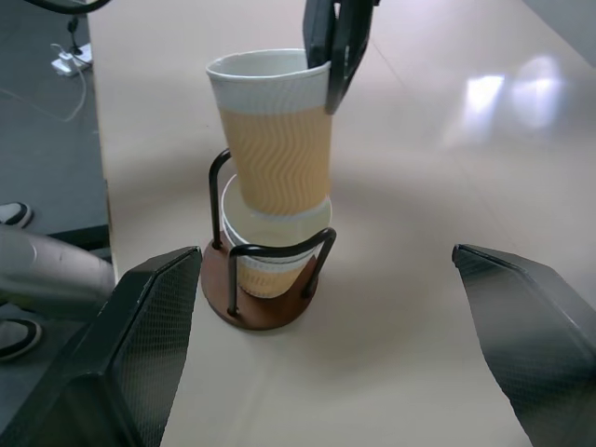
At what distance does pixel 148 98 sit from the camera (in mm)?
428

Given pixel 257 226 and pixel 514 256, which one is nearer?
pixel 514 256

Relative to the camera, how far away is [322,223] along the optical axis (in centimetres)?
24.4

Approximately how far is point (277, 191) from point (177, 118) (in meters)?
0.26

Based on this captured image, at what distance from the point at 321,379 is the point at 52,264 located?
0.34 meters

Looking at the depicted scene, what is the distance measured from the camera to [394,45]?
560mm

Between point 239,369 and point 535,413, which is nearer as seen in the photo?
point 535,413

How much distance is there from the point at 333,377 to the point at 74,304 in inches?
13.79

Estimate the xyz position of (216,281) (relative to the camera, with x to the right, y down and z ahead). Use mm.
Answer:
(-67, 48, 316)

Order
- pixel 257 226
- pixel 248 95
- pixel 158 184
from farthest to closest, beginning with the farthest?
pixel 158 184, pixel 257 226, pixel 248 95

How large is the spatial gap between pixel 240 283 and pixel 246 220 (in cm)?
7.6

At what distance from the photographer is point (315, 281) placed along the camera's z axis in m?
0.32

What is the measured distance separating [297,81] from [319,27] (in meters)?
0.04

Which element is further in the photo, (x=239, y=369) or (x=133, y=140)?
(x=133, y=140)

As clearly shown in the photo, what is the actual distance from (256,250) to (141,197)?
18.8 centimetres

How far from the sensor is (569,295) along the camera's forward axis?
2.72 inches

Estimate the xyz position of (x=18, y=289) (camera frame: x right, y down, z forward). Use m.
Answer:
(-0.299, 0.068, 0.393)

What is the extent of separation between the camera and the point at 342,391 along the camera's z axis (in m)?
0.29

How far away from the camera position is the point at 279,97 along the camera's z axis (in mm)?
169

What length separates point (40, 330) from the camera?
997 mm

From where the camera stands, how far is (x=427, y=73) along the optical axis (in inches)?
21.08

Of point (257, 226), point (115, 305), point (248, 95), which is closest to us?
point (115, 305)

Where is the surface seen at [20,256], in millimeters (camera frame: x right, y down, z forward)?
(-300, 34, 398)
